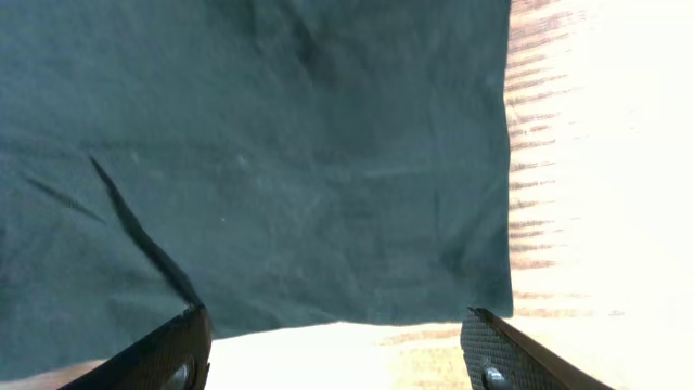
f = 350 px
axial distance tip to the dark cloth @ x=287, y=124 ... 79 millimetres.
gripper-frame up/down to the dark cloth @ x=287, y=124 ... Up by 36 millimetres.
